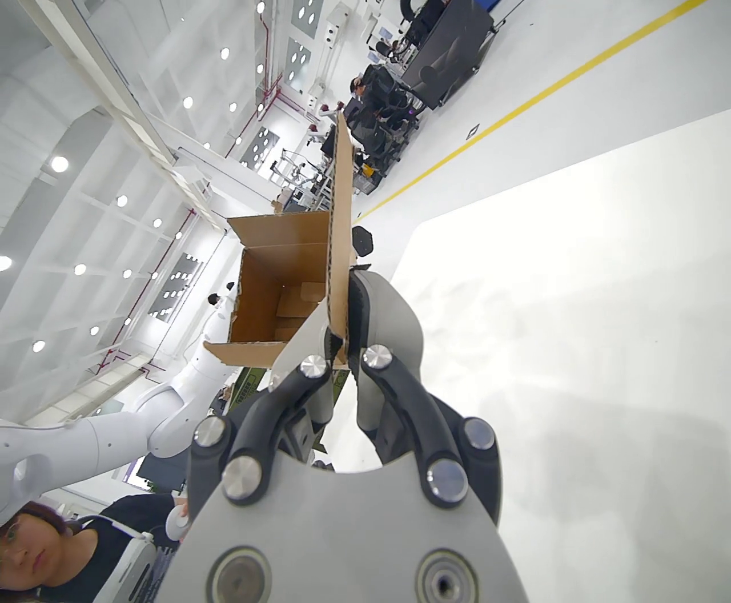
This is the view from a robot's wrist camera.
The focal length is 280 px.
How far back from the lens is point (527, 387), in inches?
11.1 in
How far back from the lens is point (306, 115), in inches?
264.3 in
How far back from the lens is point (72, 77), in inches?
116.7 in
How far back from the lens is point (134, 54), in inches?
133.6 in
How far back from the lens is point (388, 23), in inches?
138.9 in
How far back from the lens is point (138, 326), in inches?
227.7 in
